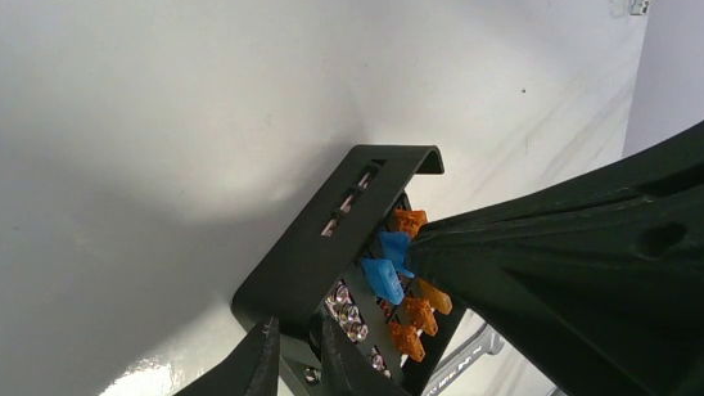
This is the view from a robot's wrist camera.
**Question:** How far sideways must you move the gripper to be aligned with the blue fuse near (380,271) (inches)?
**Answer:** 1.3 in to the right

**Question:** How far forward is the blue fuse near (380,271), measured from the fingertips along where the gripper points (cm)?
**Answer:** 2.5 cm

